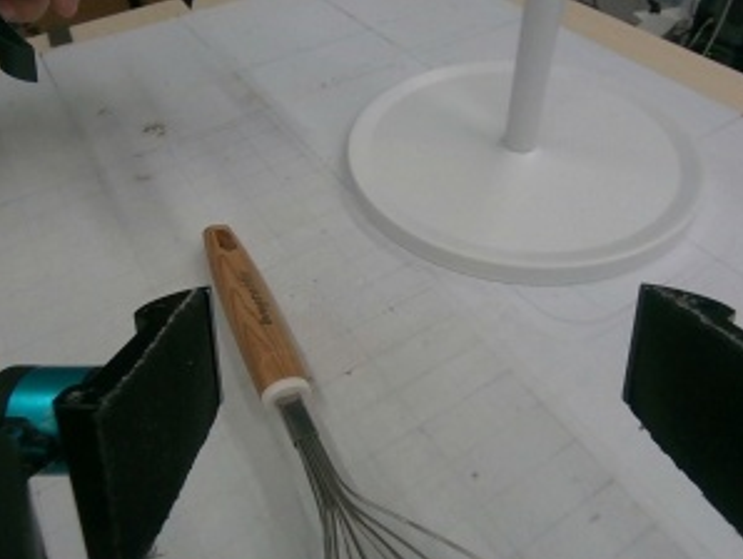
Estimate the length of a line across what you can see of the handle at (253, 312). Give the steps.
Actual span ≈ 2.2 cm
Endpoints: (230, 323), (275, 303)
Span in the image = √((275 − 230)² + (323 − 303)²) = 49 px
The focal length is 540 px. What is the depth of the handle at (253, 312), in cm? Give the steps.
Distance from the camera = focal length × actual span / span in the image = 540 × 2.2 / 49 = 24.2 cm
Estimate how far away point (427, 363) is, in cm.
24.1
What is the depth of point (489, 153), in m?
0.325
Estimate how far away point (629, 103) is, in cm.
35.5
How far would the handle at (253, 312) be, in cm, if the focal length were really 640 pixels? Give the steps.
Distance from the camera = focal length × actual span / span in the image = 640 × 2.2 / 49 = 28.7 cm
